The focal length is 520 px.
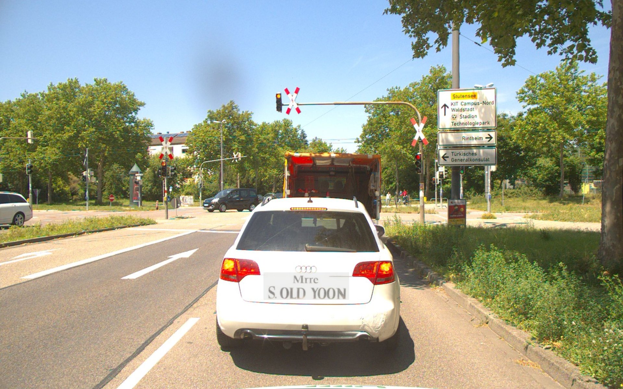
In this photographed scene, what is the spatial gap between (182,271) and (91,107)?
65651mm

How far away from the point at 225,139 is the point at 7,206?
57032 mm

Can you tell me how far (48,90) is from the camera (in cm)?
7456

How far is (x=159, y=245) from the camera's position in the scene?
14.9 metres

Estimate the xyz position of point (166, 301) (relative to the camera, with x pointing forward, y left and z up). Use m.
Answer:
(7.14, 2.04, -1.44)

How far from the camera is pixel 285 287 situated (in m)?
4.36

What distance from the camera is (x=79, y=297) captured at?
7.47 metres

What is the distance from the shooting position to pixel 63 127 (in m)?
66.2

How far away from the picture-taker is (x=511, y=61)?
11.0 m

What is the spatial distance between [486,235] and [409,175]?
5930cm

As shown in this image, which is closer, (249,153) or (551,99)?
(551,99)

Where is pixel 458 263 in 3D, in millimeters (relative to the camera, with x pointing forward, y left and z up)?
(8663, -2345, -1144)

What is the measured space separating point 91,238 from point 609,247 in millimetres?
15275

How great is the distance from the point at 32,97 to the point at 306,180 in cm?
7414

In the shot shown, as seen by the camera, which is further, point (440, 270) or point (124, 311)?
point (440, 270)

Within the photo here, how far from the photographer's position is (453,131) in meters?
18.5

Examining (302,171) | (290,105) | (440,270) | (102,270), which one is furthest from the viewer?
(290,105)

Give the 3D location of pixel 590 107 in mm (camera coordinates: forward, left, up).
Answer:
(53309, -27866, 8185)

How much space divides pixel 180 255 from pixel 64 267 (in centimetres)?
270

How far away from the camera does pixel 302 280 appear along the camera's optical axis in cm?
431

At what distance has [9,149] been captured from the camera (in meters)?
74.2

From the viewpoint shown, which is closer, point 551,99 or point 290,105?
point 290,105

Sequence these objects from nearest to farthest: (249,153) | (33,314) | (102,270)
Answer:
(33,314), (102,270), (249,153)
